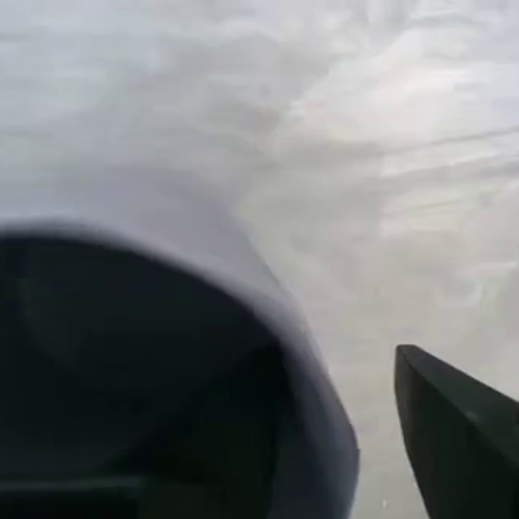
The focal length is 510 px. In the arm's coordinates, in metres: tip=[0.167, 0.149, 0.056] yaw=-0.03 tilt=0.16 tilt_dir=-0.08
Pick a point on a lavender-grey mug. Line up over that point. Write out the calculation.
Lavender-grey mug: at (271, 359)
Where the gripper would land: (302, 262)
Error right in the picture ≈ -0.017 m
Error up in the picture ≈ 0.008 m (measured parallel to the ground, though from here the point appears below the landing spot)
Picture right, in the arm's axes = (cos(yaw), sin(yaw)) = (cos(-0.03), sin(-0.03)) = (1.000, -0.030)
Picture up, in the arm's axes = (-sin(yaw), cos(yaw)) = (0.030, 1.000)
Move = error right × picture right + error up × picture up = -0.017 × (1.000, -0.030) + 0.008 × (0.030, 1.000) = (-0.017, 0.009) m
Goal = tip + move = (0.167, 0.149) + (-0.017, 0.009) = (0.150, 0.158) m
Distance to move = √((-0.017)² + 0.009²) = 0.019 m
Lined up to begin with (within 0.02 m)? 0.019 < 0.02, so yes
